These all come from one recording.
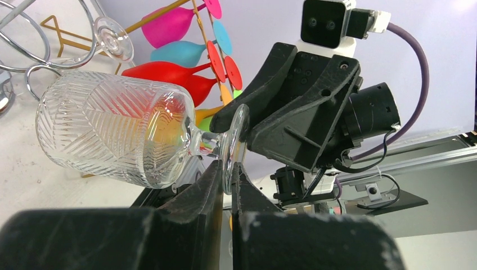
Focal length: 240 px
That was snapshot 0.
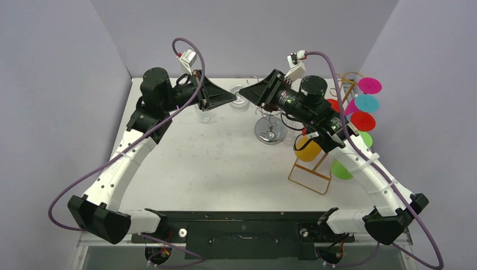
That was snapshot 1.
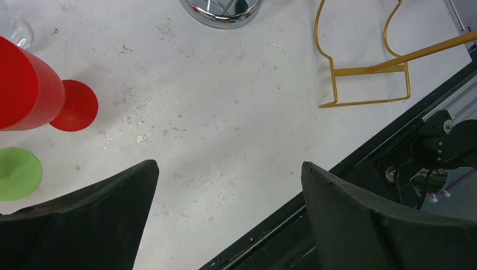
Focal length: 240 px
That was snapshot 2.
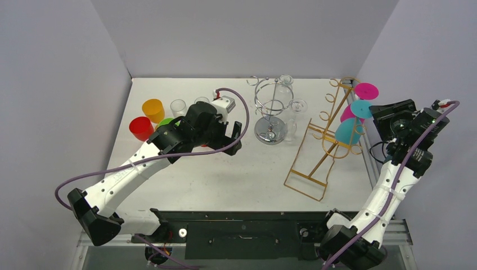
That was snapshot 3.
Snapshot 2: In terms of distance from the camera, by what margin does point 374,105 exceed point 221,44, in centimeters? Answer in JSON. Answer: {"estimate_cm": 6.2}
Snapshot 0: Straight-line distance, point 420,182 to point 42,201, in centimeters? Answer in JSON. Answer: {"estimate_cm": 315.4}
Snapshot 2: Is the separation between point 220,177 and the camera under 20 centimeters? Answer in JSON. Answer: {"estimate": false}
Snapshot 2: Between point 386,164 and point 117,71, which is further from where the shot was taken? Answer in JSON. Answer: {"estimate": "point 386,164"}
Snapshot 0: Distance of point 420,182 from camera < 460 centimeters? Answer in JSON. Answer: {"estimate": true}
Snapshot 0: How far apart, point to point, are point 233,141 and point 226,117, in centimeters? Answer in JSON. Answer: {"estimate_cm": 2.6}
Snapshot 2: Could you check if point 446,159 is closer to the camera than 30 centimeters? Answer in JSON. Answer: {"estimate": false}
